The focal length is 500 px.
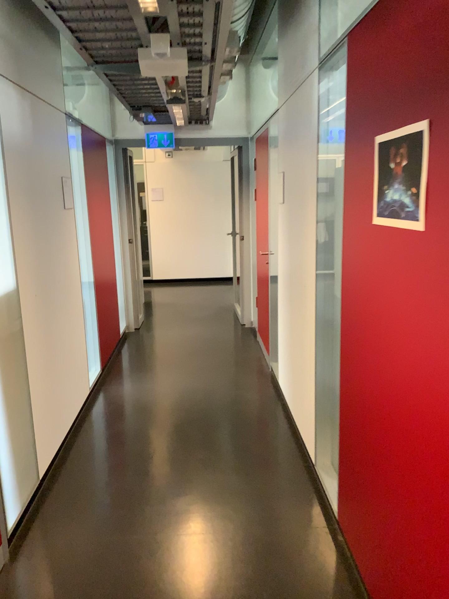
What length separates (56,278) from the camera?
3.12 metres

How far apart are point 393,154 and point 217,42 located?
147 cm

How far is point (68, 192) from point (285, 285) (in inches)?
63.2

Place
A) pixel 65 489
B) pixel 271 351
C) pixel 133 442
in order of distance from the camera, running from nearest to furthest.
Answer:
pixel 65 489
pixel 133 442
pixel 271 351

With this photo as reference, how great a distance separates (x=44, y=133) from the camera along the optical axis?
3074mm

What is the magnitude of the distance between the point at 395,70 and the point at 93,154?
322cm

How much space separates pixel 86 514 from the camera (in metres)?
2.51

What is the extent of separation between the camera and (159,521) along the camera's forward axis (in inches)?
96.3

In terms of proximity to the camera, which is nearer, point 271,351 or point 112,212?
point 271,351

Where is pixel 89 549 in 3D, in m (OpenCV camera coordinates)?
(-0.61, 1.16, 2.26)

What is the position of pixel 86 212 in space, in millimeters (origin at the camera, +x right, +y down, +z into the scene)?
(-1100, -642, 4008)

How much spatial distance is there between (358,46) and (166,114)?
122 inches

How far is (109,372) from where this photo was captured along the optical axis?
178 inches

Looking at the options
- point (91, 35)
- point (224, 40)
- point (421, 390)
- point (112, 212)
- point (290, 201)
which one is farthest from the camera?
point (112, 212)

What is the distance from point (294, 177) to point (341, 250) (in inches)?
39.3

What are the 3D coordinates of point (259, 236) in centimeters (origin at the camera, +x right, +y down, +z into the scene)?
(33, -52, 457)

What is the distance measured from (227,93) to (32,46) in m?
2.06

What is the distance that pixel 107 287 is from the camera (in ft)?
15.2

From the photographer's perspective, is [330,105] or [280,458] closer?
[330,105]

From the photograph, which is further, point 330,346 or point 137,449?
point 137,449

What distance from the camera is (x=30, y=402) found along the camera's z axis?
2520 millimetres

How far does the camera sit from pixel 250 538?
2.31 m

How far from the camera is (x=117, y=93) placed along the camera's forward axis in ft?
13.3
